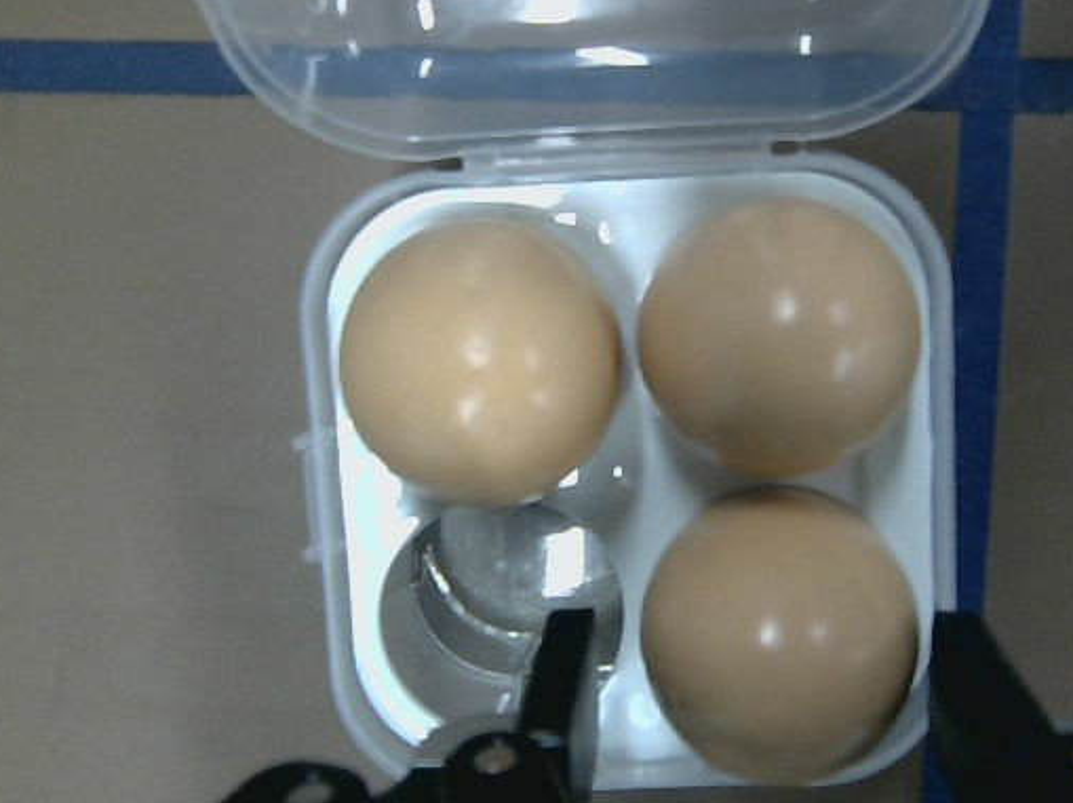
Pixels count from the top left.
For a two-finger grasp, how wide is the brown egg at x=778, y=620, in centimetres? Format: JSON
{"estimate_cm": 4.0}

